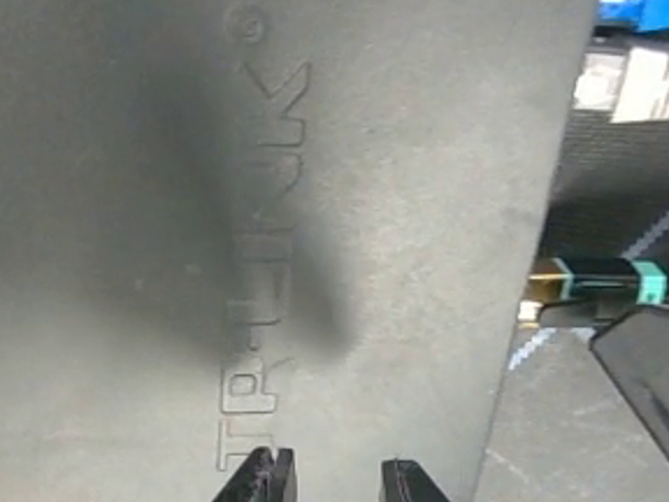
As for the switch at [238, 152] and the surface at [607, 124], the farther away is the surface at [607, 124].
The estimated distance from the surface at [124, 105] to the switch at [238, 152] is eighteen millimetres.
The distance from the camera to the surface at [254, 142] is one hundred forty-one millimetres.
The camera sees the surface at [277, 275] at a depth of one hundred fifty-two millimetres.
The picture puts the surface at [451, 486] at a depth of one hundred eighty-two millimetres.
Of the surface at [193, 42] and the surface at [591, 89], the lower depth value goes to the surface at [193, 42].
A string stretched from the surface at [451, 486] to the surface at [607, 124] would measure seventy-eight millimetres.
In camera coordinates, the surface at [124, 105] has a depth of one hundred thirty-four millimetres.
